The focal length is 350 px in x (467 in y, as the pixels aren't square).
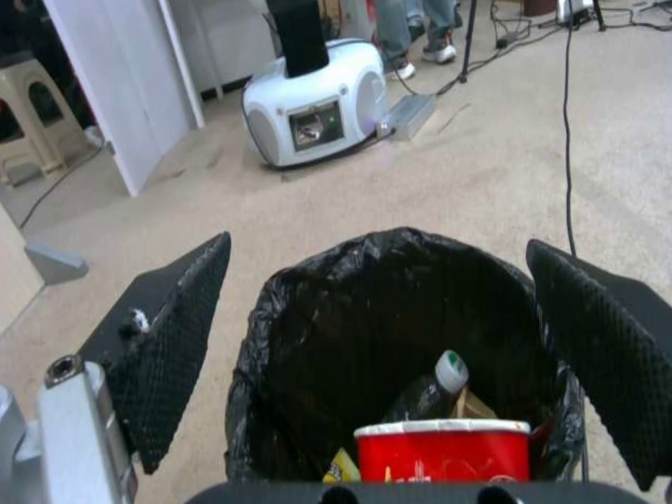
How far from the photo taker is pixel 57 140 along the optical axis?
1936 mm

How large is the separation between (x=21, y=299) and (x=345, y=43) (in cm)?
120.7

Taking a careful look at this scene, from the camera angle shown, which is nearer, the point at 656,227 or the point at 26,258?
the point at 656,227

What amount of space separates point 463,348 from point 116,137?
1508 mm

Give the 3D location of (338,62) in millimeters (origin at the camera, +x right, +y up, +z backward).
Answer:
(9, 461, -1146)

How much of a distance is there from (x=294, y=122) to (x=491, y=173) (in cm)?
60.8

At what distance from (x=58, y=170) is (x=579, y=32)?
266.6cm

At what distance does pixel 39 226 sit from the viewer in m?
1.48

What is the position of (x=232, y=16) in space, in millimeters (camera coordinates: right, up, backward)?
(-616, 1048, -2089)

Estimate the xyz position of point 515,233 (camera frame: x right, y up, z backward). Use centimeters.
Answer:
(39.1, 3.0, -76.5)

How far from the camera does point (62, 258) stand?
1.11 metres

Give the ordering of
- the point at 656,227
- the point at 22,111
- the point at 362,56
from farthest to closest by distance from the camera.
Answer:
the point at 22,111 > the point at 362,56 > the point at 656,227

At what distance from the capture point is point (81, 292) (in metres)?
1.04

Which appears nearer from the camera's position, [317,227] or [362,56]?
[317,227]

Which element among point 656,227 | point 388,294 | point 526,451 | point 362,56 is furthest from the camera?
point 362,56

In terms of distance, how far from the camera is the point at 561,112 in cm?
108.2

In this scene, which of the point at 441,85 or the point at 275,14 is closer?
the point at 275,14

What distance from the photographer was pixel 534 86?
4.143ft

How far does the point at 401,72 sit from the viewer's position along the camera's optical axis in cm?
162.0

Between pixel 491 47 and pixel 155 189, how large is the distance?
158.8 cm

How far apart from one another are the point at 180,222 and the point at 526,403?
1.13m

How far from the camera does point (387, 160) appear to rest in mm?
1133

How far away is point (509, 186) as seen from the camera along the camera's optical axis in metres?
0.89
